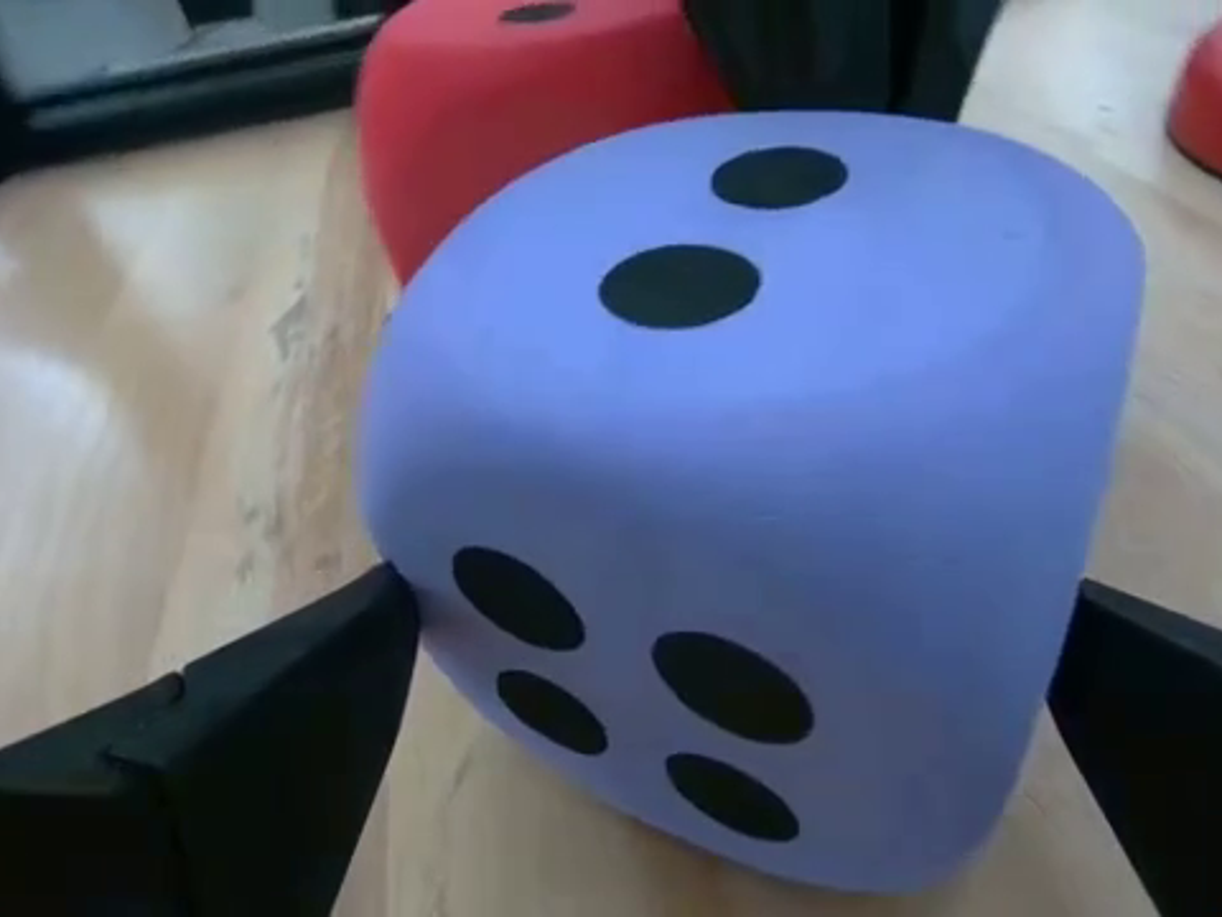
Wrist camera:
Question: Could you tell me the width of the cube near (747, 383)?
Options: 27 centimetres | 11 centimetres | 7 centimetres | 17 centimetres
Answer: 7 centimetres

Question: whats closer to the camera the red die or the cube near (747, 383)
Options: the cube | the red die
Answer: the cube

